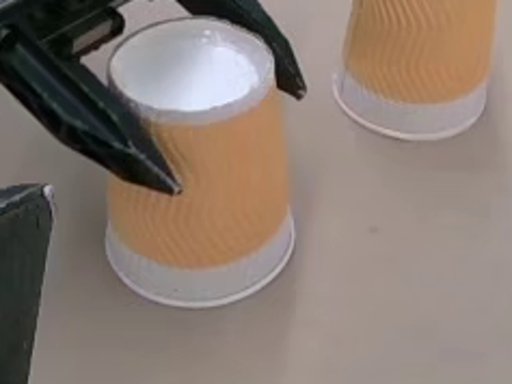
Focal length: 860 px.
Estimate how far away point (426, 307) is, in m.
0.32
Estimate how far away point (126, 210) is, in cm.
30.1
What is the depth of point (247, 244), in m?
0.31
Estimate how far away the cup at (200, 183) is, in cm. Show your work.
Actual size: about 10.3 cm
Opposite edges: (200, 18), (200, 307)
Apparent size = 307 - 18 = 289 px
Distance = focal length * actual size / apparent size = 860 * 10.3 / 289 = 30.7 cm
